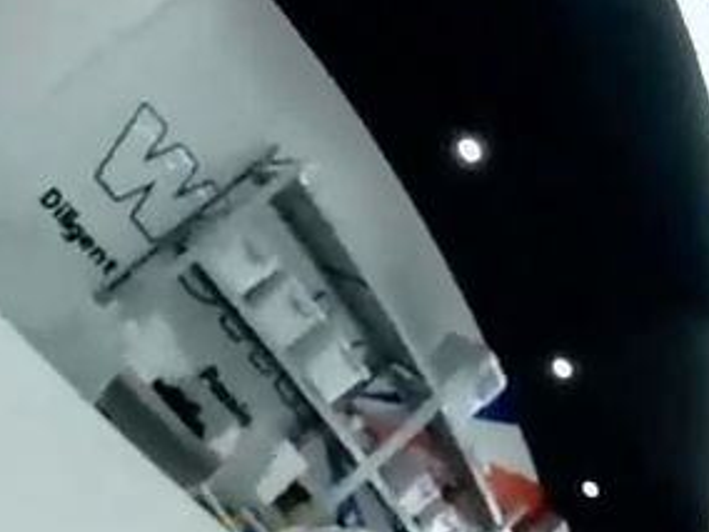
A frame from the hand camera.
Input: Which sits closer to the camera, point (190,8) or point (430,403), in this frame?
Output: point (190,8)
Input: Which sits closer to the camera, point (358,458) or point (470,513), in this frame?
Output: point (358,458)
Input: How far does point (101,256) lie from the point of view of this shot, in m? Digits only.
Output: 2.41
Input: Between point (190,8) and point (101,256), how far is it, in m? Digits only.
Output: 1.39
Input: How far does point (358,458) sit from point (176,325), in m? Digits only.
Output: 1.20
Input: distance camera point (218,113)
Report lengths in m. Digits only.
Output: 2.64
